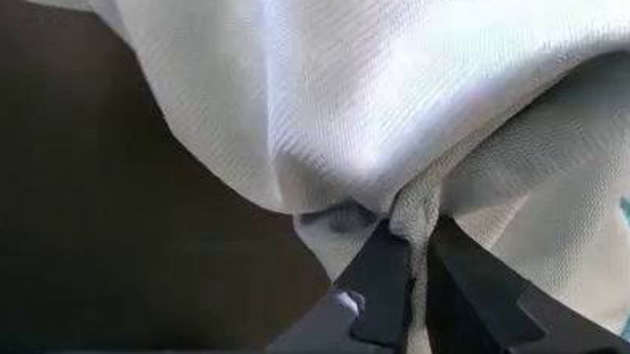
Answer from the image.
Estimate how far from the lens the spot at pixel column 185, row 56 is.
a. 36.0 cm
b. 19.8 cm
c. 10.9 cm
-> c
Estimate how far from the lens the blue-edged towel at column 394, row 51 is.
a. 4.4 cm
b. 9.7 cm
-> b
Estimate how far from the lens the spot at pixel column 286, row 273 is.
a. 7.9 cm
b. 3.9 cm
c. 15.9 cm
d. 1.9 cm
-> c
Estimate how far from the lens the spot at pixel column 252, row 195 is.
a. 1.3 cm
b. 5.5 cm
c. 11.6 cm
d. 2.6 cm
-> c
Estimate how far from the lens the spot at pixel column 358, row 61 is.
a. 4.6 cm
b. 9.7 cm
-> b
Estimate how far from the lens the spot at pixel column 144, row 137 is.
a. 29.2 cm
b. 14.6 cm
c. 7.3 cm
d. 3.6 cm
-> b
